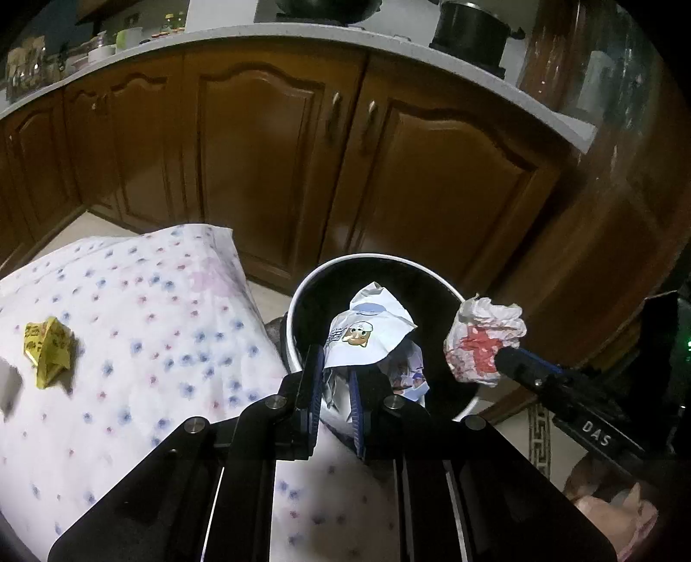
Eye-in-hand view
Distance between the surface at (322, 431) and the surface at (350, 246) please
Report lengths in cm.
approximately 52.6cm
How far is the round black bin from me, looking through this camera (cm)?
approximately 27.1cm
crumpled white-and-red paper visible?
yes
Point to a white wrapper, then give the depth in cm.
(369, 333), 12.2cm
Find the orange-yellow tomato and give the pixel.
I don't see an orange-yellow tomato.
